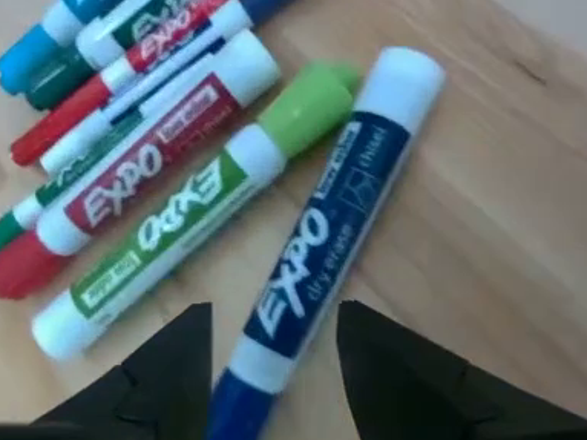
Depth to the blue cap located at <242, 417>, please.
roughly 12.3cm

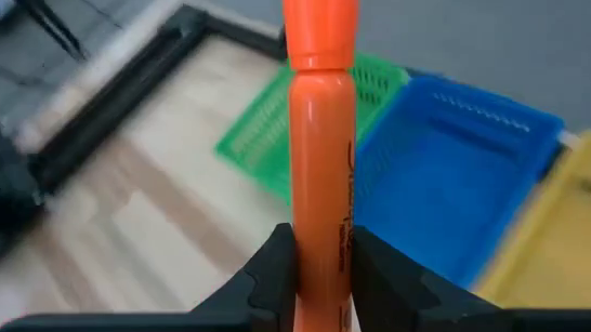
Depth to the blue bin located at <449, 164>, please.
roughly 30.4cm

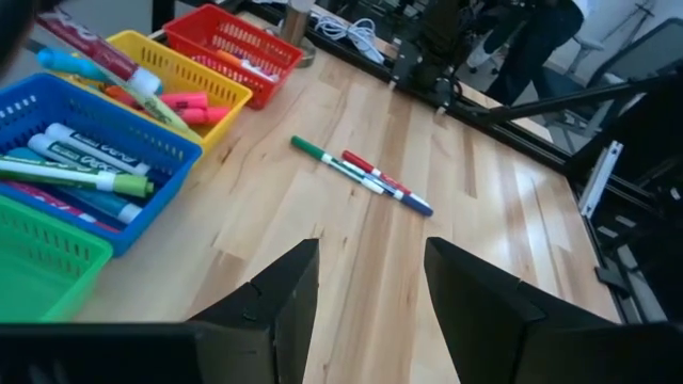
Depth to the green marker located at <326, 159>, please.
roughly 44.8cm

